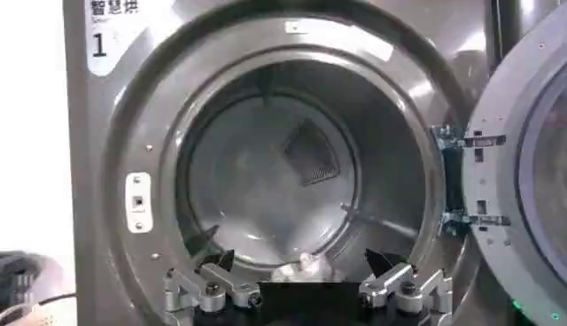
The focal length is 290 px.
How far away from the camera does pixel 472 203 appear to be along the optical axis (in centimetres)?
17.9

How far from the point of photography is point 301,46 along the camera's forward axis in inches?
7.72

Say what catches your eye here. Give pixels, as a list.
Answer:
- clothes (306, 265)

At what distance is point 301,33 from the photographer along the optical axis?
7.72 inches

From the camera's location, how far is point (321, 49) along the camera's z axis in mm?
196

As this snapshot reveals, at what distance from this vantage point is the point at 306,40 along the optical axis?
19.6 centimetres

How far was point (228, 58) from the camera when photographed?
0.195 meters

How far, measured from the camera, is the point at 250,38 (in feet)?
0.642

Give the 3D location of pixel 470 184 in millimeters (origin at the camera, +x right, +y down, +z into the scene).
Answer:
(116, 11, 180)

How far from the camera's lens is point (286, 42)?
0.195 m
